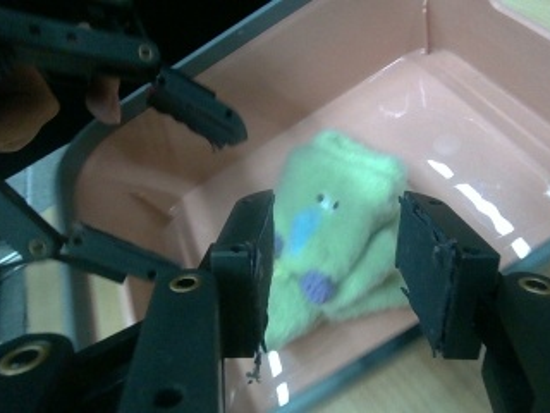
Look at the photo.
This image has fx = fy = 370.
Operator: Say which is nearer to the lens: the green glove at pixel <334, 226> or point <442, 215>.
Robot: Point <442, 215>
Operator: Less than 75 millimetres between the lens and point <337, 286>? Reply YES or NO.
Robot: NO
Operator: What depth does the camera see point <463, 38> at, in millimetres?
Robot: About 236 millimetres
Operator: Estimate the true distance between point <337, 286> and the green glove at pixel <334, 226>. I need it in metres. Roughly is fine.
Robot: About 0.03 metres
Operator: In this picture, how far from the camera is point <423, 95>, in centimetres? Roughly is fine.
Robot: About 25 centimetres
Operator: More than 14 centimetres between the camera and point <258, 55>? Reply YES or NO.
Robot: YES
